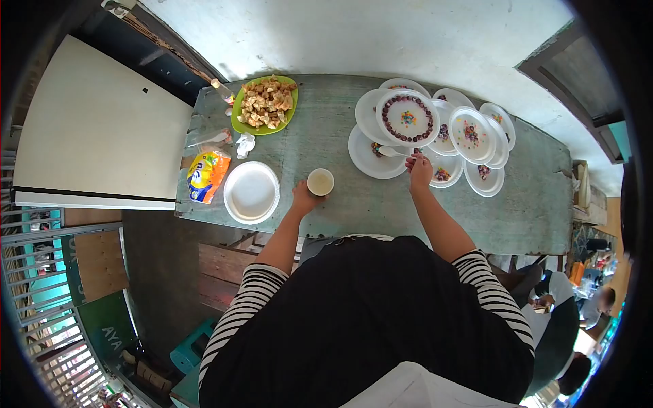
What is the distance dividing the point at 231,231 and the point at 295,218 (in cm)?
119.3

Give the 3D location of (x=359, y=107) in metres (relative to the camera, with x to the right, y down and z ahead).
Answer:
(0.133, -0.333, 0.612)

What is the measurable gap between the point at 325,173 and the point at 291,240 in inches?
8.37

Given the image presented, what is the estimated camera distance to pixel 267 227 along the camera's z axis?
68.8 cm

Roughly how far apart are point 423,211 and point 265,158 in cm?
52.0

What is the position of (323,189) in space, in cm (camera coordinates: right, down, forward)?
(1.5, -5.8, 58.1)

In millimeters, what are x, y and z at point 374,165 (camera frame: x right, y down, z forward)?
(177, -141, 641)

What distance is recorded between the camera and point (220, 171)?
2.234 ft

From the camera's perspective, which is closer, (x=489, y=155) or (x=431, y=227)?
(x=431, y=227)

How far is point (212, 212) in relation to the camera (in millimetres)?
714

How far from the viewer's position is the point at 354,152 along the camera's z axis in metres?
0.640

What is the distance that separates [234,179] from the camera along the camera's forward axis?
2.252 ft

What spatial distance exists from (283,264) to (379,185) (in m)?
0.388

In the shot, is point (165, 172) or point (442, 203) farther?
point (165, 172)

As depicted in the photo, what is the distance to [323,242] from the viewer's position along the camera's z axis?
0.656 meters

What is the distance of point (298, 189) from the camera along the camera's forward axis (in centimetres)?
61.4

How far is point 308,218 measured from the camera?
0.672 metres

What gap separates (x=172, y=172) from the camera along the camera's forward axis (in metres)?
0.732

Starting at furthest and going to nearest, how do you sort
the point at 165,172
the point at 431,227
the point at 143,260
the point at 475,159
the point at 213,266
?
the point at 143,260 → the point at 213,266 → the point at 165,172 → the point at 475,159 → the point at 431,227

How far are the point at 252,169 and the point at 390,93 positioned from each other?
21.03 inches

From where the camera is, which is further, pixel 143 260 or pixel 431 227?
pixel 143 260

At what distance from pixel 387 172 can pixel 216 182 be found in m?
0.588

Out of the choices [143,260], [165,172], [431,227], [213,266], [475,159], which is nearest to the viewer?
[431,227]
